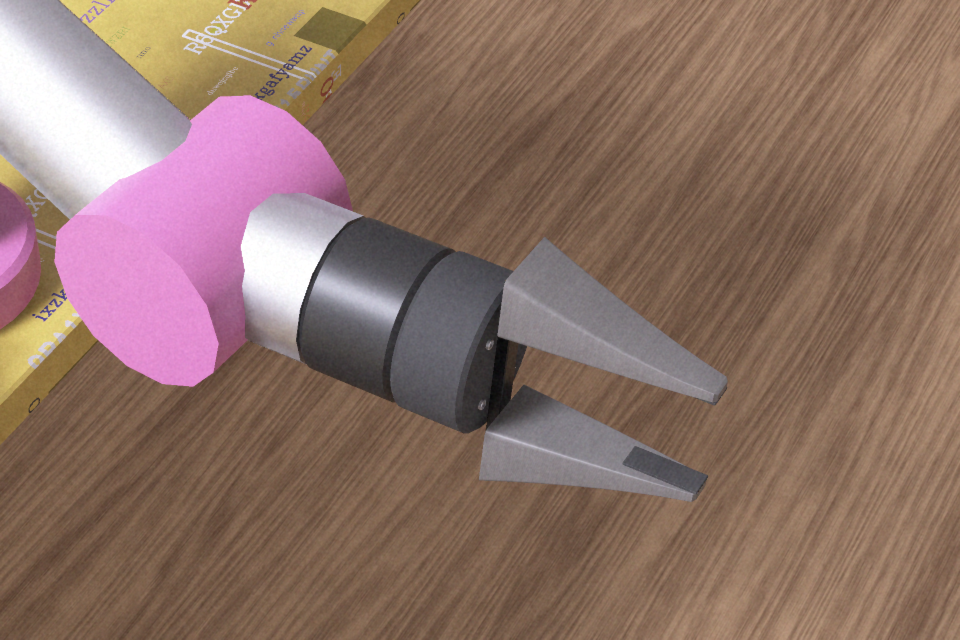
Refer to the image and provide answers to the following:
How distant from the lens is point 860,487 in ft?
7.041

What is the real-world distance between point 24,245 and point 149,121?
23.8 centimetres

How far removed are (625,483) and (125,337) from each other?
0.785ft

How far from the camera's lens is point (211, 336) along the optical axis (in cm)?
97.3

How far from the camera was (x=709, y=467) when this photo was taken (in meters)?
2.161

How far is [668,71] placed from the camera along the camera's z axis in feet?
8.567

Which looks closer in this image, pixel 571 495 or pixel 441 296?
pixel 441 296

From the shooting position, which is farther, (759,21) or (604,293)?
(759,21)

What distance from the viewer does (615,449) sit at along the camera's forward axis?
974 mm

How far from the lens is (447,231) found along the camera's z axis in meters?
2.400

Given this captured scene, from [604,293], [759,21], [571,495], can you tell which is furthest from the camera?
[759,21]

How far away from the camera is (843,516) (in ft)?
6.952

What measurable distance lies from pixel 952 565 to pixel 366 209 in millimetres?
750

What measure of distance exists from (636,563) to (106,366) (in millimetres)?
580

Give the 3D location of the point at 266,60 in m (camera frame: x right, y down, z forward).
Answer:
(-0.134, -0.163, 1.397)

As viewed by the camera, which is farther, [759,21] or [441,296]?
[759,21]

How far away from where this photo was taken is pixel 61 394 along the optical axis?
2.213 m

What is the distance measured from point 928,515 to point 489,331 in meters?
1.260

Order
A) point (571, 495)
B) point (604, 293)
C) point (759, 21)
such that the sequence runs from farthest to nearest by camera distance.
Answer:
point (759, 21)
point (571, 495)
point (604, 293)

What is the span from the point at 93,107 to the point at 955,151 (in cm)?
167.5

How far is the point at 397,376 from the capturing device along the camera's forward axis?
95.9 centimetres

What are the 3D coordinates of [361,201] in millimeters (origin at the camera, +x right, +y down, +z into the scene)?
(-130, -130, 2433)

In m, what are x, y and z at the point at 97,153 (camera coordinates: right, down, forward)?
(-0.172, -0.075, 0.999)
